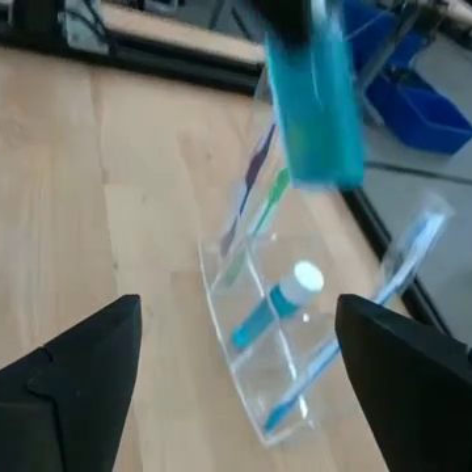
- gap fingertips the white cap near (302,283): 17.3 cm
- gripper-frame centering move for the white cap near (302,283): right: 5.7 cm, down: 6.8 cm
